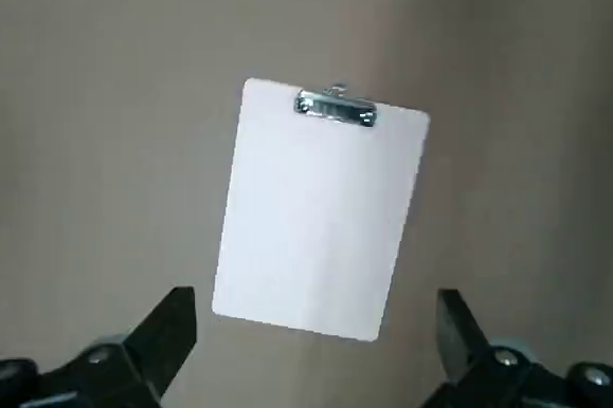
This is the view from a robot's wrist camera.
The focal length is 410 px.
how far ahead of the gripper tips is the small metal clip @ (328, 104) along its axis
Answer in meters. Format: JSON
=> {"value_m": 0.339}
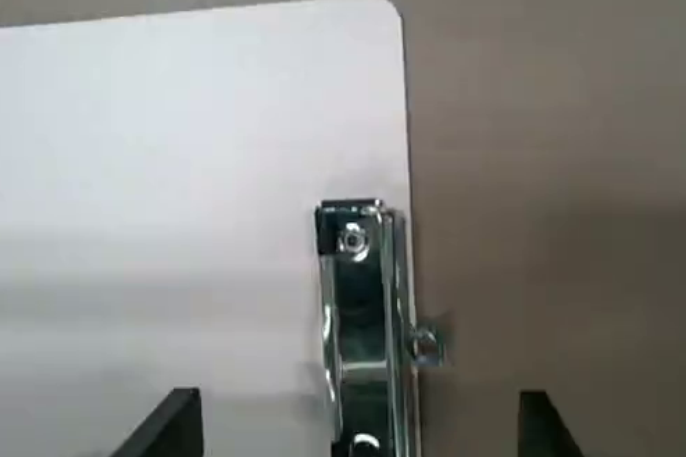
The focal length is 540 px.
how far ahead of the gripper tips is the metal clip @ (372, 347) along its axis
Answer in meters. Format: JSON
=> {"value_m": 0.014}
